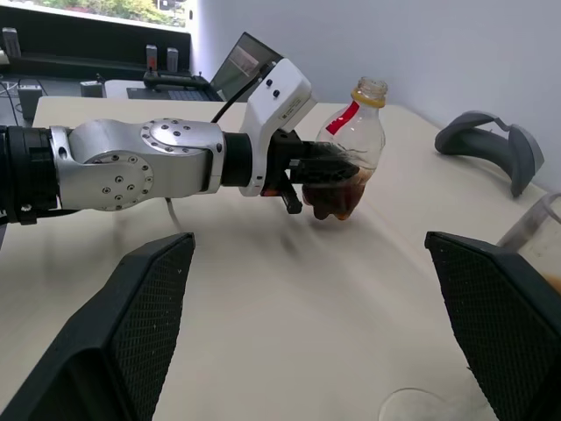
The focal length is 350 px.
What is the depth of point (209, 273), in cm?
30.9
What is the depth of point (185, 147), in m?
0.27
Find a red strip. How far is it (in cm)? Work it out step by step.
Location: (337, 123)
Edge pixels: (329, 132), (358, 104)
Apparent size = √((358 - 329)² + (132 - 104)²) = 40 px
Physical size ≈ 3.8 cm
Distance = focal length · physical size / apparent size = 350 · 3.8 / 40 = 33.2 cm
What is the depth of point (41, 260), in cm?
28.4
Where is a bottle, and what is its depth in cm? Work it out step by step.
Location: (353, 129)
Edge pixels: (323, 218), (372, 79)
Apparent size = √((372 - 323)² + (218 - 79)²) = 147 px
Physical size ≈ 14.9 cm
Distance = focal length · physical size / apparent size = 350 · 14.9 / 147 = 35.5 cm
